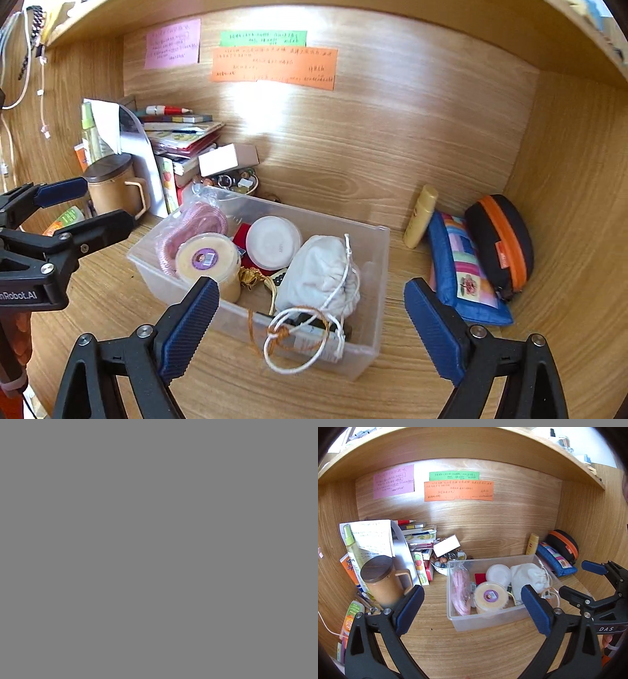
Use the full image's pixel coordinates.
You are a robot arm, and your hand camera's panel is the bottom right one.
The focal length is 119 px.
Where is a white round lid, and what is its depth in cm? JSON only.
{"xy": [498, 573], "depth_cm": 29.0}
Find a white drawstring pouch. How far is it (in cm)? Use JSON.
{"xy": [529, 577], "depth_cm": 23.8}
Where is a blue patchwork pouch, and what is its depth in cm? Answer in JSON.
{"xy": [557, 560], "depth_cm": 33.0}
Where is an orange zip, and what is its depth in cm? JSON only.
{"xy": [563, 545], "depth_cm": 34.0}
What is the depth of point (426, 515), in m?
0.33
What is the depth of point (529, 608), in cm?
8.6
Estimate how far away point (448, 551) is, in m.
0.34
